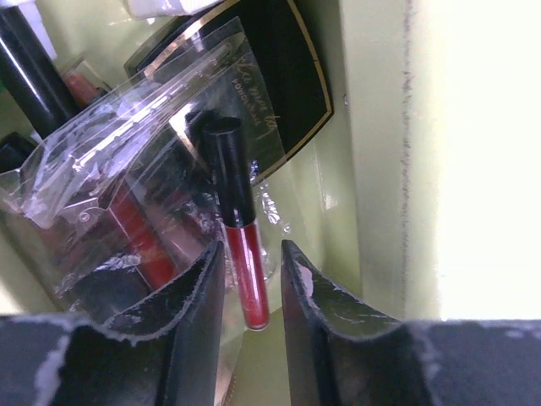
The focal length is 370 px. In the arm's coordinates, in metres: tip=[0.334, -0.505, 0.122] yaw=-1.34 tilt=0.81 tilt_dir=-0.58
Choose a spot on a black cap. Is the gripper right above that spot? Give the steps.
Black cap: pixel (0, 30)
Where the gripper would land: (251, 249)
Offset right in the image ~ -0.069 m
Offset up in the image ~ 0.080 m
Image right, in the arm's axes = (cos(yaw), sin(yaw)) = (cos(-1.34), sin(-1.34)) = (0.229, -0.973)
Image up, in the arm's axes = (-sin(yaw), cos(yaw)) = (0.973, 0.229)
Move = offset right * image right + offset up * image up = -0.069 * (0.229, -0.973) + 0.080 * (0.973, 0.229) = (0.062, 0.085) m
New position = tip + move = (0.334, -0.505) + (0.062, 0.085) = (0.396, -0.420) m
Length of the move = sqrt(0.062**2 + 0.085**2) = 0.105 m
Lined up (within 0.02 m)? 0.105 >= 0.02, so no
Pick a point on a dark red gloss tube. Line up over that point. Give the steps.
Dark red gloss tube: pixel (224, 141)
Where the gripper would land: (251, 249)
Offset right in the image ~ -0.015 m
Offset up in the image ~ 0.048 m
Image right, in the arm's axes = (cos(yaw), sin(yaw)) = (cos(-1.34), sin(-1.34)) = (0.229, -0.973)
Image up, in the arm's axes = (-sin(yaw), cos(yaw)) = (0.973, 0.229)
Move = offset right * image right + offset up * image up = -0.015 * (0.229, -0.973) + 0.048 * (0.973, 0.229) = (0.043, 0.026) m
New position = tip + move = (0.334, -0.505) + (0.043, 0.026) = (0.377, -0.479) m
Length of the move = sqrt(0.043**2 + 0.026**2) = 0.050 m
Already lined up (within 0.02 m)? 0.050 >= 0.02, so no
